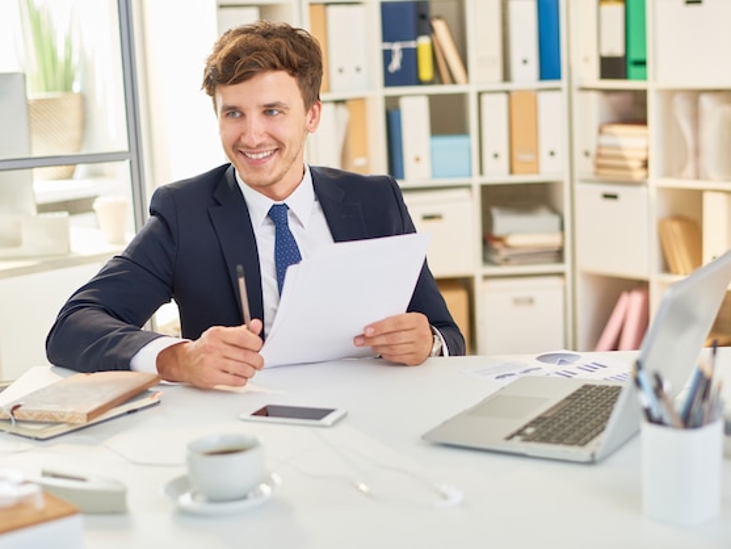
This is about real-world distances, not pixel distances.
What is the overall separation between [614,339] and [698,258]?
0.47 meters

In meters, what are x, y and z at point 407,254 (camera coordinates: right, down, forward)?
(0.07, -0.03, 2.06)

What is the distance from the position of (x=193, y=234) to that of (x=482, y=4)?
8.31ft

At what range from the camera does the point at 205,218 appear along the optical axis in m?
2.42

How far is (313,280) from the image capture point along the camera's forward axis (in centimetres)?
195

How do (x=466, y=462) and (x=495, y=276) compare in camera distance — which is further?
(x=495, y=276)

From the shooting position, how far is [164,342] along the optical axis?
2089mm

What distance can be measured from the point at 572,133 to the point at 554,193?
26cm

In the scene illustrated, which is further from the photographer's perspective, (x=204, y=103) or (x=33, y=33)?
(x=204, y=103)

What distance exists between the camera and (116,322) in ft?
7.29

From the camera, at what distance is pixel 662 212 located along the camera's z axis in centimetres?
453

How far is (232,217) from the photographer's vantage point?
94.9 inches

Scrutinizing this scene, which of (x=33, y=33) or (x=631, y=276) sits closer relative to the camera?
(x=33, y=33)

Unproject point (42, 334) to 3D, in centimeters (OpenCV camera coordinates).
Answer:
(-96, 18, 364)

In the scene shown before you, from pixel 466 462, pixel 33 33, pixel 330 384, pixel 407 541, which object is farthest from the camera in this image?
pixel 33 33

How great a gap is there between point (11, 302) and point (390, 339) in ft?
6.12

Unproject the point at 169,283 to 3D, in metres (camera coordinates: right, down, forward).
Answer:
(-0.39, 0.02, 2.45)

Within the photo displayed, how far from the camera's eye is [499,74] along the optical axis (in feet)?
15.4

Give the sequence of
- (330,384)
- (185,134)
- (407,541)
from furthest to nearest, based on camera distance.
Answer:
(185,134) > (330,384) > (407,541)

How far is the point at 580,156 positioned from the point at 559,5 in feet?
1.88

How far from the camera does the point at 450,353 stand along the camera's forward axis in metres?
2.34

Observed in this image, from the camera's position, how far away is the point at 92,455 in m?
1.69

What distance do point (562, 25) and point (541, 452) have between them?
329 cm
